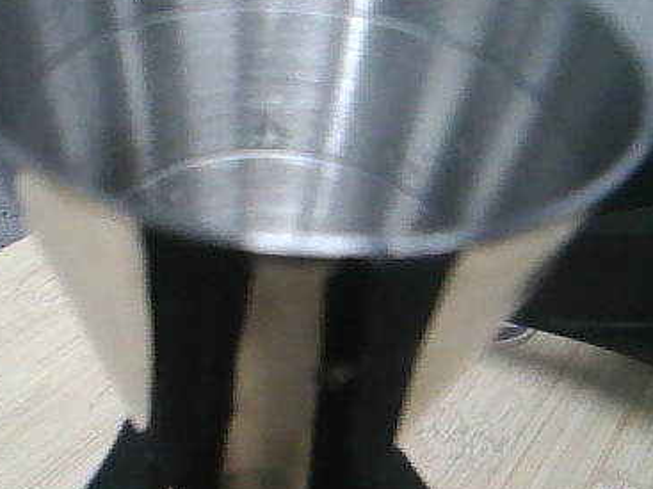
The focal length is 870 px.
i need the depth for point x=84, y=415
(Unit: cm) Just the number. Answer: 21.4
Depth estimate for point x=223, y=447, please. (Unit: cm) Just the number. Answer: 7.4
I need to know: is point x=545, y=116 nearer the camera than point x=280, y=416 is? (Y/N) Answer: N
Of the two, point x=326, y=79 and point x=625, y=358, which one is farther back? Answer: point x=625, y=358
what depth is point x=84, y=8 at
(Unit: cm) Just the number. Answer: 8.6
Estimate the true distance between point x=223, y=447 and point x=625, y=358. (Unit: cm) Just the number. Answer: 20.9
